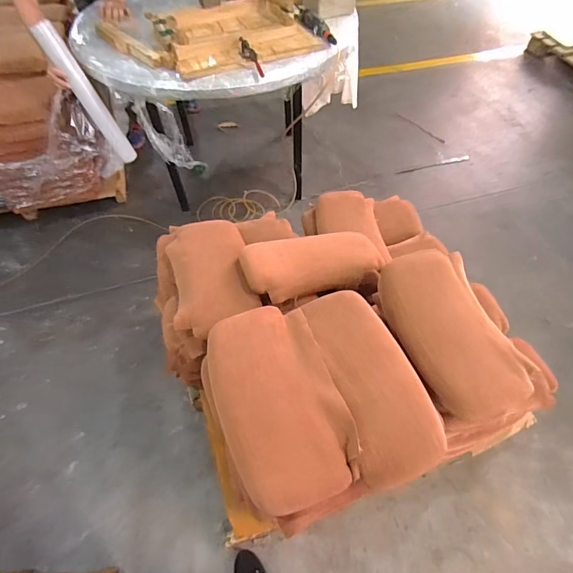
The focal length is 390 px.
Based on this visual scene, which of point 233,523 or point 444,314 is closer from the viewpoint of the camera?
point 444,314

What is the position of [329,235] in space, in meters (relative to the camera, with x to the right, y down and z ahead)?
(0.145, -0.167, 1.292)

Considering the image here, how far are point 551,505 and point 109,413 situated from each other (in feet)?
5.24

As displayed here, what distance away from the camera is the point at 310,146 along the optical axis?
90.00 inches

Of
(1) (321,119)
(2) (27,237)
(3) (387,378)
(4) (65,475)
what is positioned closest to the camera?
(3) (387,378)

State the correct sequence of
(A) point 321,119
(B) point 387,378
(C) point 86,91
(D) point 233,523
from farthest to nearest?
(A) point 321,119 → (C) point 86,91 → (D) point 233,523 → (B) point 387,378

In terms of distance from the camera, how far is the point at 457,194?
2119 mm

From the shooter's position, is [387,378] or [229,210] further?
[229,210]

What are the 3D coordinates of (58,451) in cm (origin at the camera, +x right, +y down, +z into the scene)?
(-83.8, 61.2, 143.3)

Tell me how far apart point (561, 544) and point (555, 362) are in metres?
0.66

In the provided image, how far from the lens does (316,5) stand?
163.6 centimetres

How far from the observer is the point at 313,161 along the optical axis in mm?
2328

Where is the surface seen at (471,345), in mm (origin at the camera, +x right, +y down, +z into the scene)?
(435, 138, 880)

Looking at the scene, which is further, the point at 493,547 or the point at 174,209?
the point at 174,209

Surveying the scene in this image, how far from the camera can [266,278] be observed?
111.6cm

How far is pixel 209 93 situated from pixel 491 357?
1260 mm

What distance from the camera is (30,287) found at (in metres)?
1.85

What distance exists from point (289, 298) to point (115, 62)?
113.6 centimetres

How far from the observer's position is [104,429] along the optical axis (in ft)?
4.75

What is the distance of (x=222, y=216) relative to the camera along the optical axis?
2.15m

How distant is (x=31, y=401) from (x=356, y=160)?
215.9 centimetres

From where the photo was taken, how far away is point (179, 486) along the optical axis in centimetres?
133.6

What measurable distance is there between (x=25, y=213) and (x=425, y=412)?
7.178 ft
